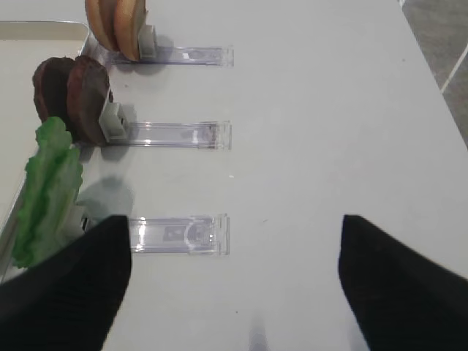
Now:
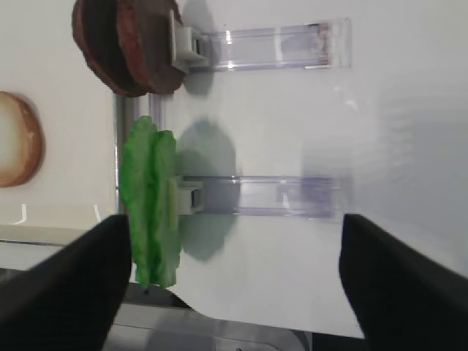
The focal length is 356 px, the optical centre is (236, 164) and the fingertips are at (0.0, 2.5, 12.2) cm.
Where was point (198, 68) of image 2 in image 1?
[116, 141]
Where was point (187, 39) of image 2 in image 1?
[115, 109]
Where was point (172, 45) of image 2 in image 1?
[102, 109]
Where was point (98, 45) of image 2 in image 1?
[49, 86]
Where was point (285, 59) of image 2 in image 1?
[185, 142]
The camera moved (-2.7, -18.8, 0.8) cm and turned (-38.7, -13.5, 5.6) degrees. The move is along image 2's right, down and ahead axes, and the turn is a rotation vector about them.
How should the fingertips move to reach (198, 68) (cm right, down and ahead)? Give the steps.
Same point in image 1: (116, 141)
Lens distortion: small
Without the rotation = (116, 141) rotated by (38.7, 13.5, -5.6) degrees = (168, -137)
Shift in y = -137 - 68 = -205 px
Pixels from centre = -137 - 164 = -301 px
Depth = (focal length * move down - pixels from centre * move ahead) / shift = (356 * (-18.8) - (-301) * 0.8) / (-205) = (-6692.8 - (-240.8)) / (-205) = -6452 / (-205) = 31.5 cm
Right of the camera = (x - centre x) * depth / focal length = (198 - 236) * 31.5 / 356 = -3.4 cm
Down from the camera = (y - centre y) * depth / focal length = (68 - 164) * 31.5 / 356 = -8.5 cm
From the fingertips = (right, down, depth) - fingertips = (-3.4, -8.5, 31.5) - (0.0, 2.5, 12.2) = (-3.4, -11.0, 19.3) cm
Would the fingertips close on that exact spot? no
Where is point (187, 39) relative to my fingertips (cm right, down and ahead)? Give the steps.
Same point in image 1: (115, 109)
Lens distortion: small
Without the rotation = (115, 109) rotated by (38.7, 13.5, -5.6) degrees = (154, -192)
Shift in y = -192 - 39 = -231 px
Pixels from centre = -192 - 164 = -356 px
Depth = (focal length * move down - pixels from centre * move ahead) / shift = (356 * (-18.8) - (-356) * 0.8) / (-231) = (-6692.8 - (-284.8)) / (-231) = -6408 / (-231) = 27.7 cm
Right of the camera = (x - centre x) * depth / focal length = (187 - 236) * 27.7 / 356 = -3.8 cm
Down from the camera = (y - centre y) * depth / focal length = (39 - 164) * 27.7 / 356 = -9.7 cm
From the fingertips = (right, down, depth) - fingertips = (-3.8, -9.7, 27.7) - (0.0, 2.5, 12.2) = (-3.8, -12.2, 15.5) cm
Would the fingertips close on that exact spot? no
